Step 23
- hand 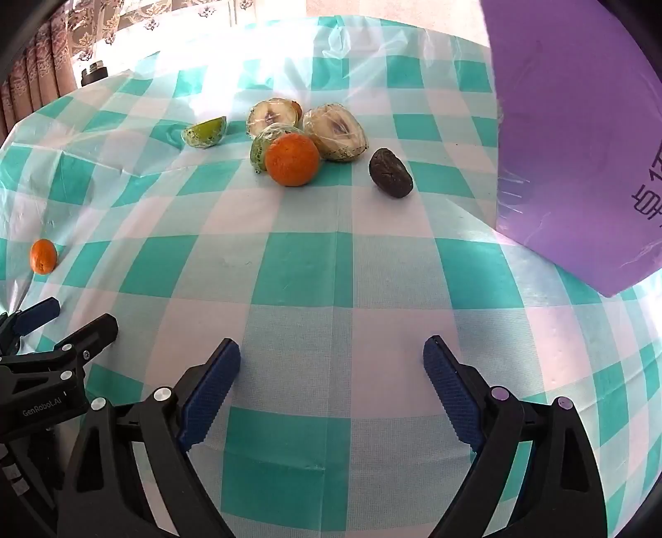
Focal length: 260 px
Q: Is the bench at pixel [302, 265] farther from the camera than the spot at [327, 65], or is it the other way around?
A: The spot at [327, 65].
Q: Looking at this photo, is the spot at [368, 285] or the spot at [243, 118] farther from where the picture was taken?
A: The spot at [243, 118].
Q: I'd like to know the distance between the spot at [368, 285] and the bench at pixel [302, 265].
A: 0.041 m.
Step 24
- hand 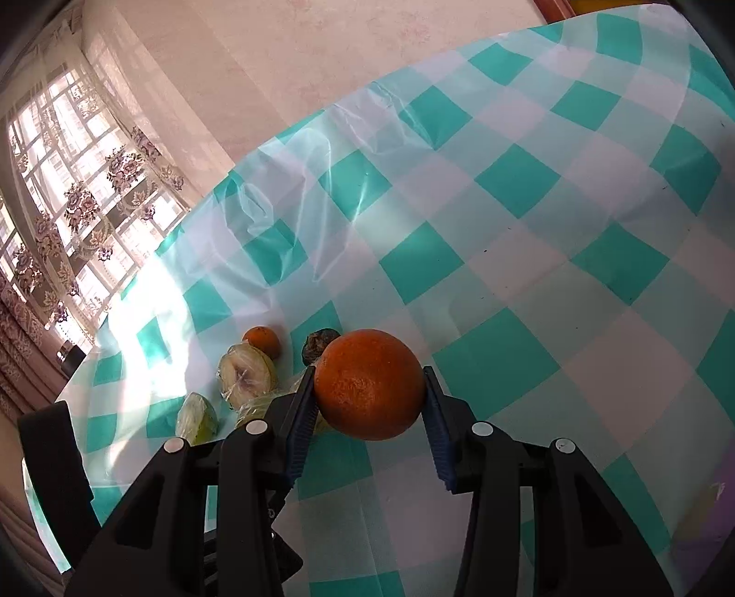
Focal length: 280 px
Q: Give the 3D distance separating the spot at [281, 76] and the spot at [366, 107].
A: 0.636 m.
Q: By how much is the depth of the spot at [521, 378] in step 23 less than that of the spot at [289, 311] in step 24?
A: 0.183 m.
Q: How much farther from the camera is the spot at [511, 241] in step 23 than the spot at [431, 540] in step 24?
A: 0.076 m.
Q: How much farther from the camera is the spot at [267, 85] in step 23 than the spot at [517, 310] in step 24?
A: 0.134 m.
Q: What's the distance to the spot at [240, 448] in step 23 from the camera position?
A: 0.089 m.
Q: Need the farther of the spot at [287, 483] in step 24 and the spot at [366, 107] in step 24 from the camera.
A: The spot at [366, 107] in step 24.
